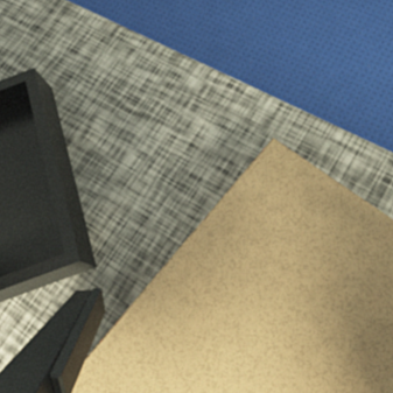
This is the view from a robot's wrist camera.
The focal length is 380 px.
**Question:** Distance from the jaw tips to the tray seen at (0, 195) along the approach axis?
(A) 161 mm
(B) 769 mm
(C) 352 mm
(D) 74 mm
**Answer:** D

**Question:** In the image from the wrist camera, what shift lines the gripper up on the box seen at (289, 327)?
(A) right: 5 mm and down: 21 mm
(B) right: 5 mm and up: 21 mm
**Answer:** A

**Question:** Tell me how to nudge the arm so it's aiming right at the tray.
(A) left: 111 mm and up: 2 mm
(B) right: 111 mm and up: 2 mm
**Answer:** A

